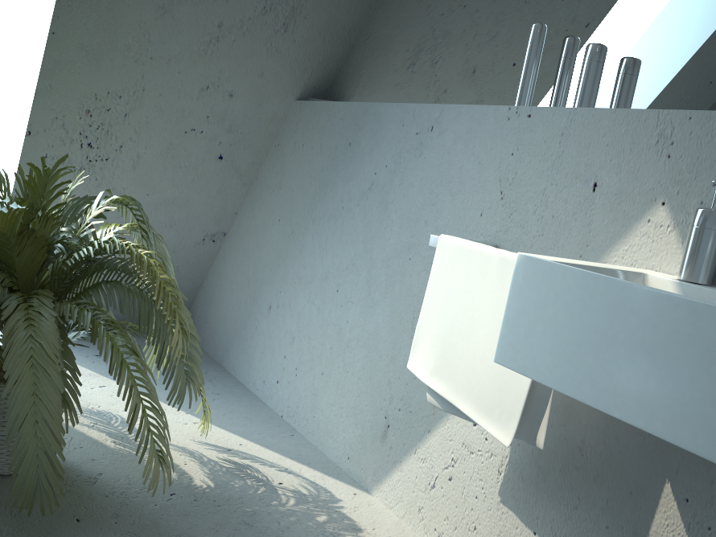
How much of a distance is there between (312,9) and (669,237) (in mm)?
1677

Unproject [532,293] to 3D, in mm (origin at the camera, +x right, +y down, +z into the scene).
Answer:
(300, 44, 1222)

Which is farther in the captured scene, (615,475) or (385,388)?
(385,388)

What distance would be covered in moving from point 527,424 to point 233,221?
212 cm

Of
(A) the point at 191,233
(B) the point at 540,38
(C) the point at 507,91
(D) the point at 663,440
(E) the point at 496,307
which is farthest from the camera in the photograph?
(A) the point at 191,233

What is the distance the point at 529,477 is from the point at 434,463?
358 millimetres

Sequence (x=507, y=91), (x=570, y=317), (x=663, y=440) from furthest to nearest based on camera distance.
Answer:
(x=507, y=91) → (x=663, y=440) → (x=570, y=317)

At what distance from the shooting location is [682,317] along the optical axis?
3.23 ft

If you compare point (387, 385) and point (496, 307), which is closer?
point (496, 307)

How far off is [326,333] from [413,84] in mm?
919

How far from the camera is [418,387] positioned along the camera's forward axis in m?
2.09

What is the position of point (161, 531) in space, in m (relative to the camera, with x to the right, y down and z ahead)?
(-0.50, 0.67, 1.81)

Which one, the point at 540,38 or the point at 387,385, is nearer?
the point at 540,38

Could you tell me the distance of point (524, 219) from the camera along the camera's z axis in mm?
1795

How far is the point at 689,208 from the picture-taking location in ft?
4.67

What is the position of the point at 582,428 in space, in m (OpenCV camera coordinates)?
(0.50, 0.36, 1.59)

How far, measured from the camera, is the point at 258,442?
2497mm

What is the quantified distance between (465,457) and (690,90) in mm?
1057

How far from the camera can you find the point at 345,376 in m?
2.43

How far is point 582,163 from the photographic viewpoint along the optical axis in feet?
5.44

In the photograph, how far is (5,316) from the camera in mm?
1669

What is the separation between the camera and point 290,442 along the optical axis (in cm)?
255

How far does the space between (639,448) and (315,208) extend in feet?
5.11
